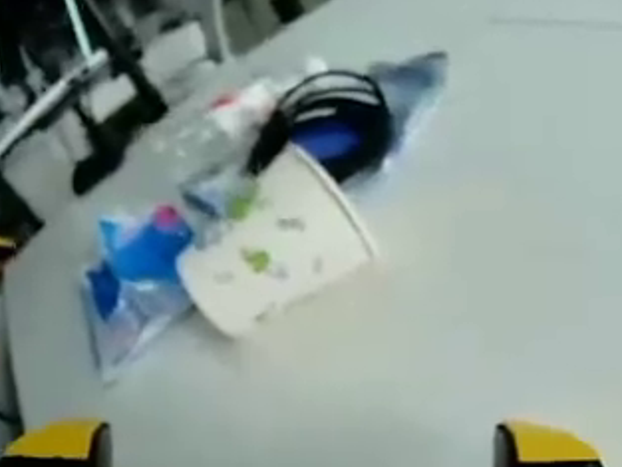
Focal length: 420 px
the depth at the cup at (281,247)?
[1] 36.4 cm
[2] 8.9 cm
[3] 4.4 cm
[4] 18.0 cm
4
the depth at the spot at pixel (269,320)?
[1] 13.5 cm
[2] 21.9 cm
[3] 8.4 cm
2
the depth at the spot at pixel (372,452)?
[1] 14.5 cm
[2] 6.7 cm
1
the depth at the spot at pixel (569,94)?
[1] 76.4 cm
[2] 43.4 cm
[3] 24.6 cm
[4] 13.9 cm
3
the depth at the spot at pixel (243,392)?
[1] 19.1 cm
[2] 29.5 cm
1
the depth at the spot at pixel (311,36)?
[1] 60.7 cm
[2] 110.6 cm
1
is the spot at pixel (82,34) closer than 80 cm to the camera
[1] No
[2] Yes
2
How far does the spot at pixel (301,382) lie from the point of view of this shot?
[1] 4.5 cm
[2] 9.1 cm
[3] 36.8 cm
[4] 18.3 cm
4
